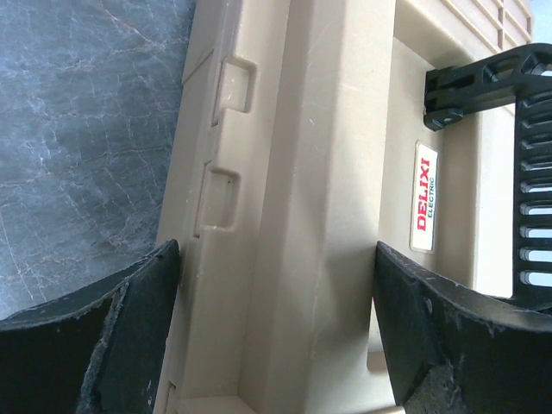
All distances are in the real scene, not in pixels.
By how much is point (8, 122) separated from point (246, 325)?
0.236 m

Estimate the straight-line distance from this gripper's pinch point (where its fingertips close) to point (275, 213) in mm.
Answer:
23

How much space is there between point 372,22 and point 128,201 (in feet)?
0.759

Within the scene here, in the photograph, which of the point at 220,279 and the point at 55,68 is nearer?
the point at 220,279

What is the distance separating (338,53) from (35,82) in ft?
0.787

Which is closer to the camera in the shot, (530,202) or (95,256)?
(530,202)

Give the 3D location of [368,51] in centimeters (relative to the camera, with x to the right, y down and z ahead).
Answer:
(3.7, -6.7, 14.3)

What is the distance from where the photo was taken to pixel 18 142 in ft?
0.797

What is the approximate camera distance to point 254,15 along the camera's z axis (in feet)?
0.475

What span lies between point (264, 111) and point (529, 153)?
0.176 metres

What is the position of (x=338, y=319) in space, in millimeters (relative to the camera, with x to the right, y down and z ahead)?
(22, 42, 128)

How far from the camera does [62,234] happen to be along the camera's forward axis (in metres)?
0.256

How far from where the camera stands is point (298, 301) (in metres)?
0.123

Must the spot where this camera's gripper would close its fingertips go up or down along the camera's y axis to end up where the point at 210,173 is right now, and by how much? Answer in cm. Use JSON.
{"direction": "up", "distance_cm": 3.3}

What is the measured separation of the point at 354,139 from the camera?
0.135 meters

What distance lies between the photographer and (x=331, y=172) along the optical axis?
12.8cm

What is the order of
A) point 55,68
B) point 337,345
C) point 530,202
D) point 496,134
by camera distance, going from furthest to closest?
point 496,134 > point 55,68 > point 530,202 > point 337,345

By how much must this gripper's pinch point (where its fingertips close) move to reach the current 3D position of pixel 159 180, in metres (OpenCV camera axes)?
(-0.106, -0.044, 0.152)

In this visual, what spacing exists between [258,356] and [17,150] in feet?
0.778

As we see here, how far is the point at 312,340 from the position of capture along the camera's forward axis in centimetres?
12.1

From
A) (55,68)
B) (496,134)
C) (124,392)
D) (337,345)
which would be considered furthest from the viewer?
(496,134)

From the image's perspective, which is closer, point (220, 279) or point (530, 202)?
point (220, 279)

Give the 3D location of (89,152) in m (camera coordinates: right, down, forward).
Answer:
(-0.154, -0.045, 0.269)

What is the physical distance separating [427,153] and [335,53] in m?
0.174

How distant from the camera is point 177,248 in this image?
0.464 feet

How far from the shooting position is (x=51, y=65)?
0.843 ft

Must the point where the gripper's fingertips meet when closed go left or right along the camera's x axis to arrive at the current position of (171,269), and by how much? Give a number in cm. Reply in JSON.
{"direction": "left", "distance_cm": 4.1}
